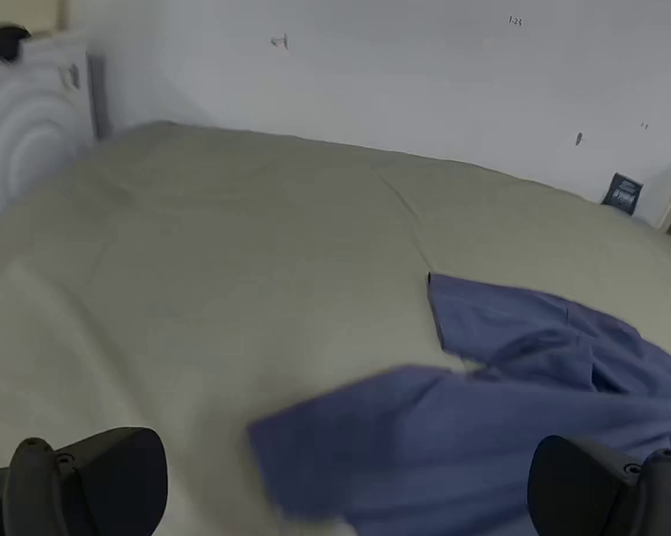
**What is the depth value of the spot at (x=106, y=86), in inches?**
About 33.5 in

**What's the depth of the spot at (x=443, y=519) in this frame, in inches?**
About 7.5 in

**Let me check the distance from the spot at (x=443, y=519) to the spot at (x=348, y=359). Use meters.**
About 0.167 m

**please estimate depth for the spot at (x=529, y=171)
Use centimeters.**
About 93.3 cm

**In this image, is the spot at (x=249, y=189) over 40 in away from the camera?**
No

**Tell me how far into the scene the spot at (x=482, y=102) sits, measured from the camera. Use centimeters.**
About 82.7 cm

